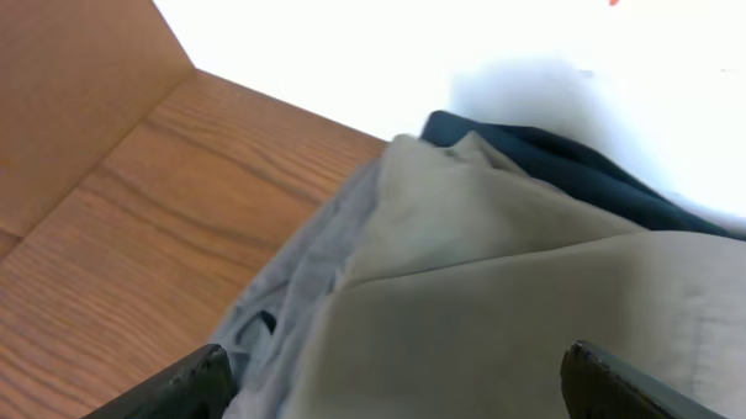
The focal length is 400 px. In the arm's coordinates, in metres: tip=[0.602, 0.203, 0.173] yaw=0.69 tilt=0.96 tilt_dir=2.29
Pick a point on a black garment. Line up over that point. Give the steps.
Black garment: at (555, 159)
Spot straight below the gripper: (402, 400)
Offset right in the picture ≈ 0.093 m
Offset up in the picture ≈ 0.136 m
Picture right, in the arm's axes = (cos(yaw), sin(yaw)) = (cos(0.69), sin(0.69)) = (0.771, 0.637)
Picture up, in the arm's axes = (-sin(yaw), cos(yaw)) = (-0.637, 0.771)
Move = offset right * picture right + offset up * picture up = 0.093 * (0.771, 0.637) + 0.136 * (-0.637, 0.771) = (-0.015, 0.164) m
Target = tip + move = (0.602, 0.203) + (-0.015, 0.164) = (0.587, 0.367) m
Length of the move = sqrt((-0.015)^2 + 0.164^2) = 0.165 m
Lined up before moving (within 0.02 m)? 0.165 >= 0.02, so no
